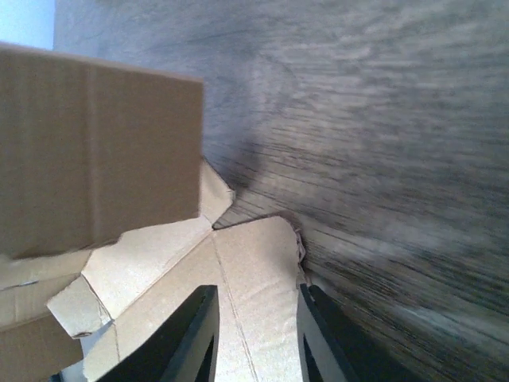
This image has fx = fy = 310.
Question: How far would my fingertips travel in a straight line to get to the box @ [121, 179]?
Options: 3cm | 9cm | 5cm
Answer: 5cm

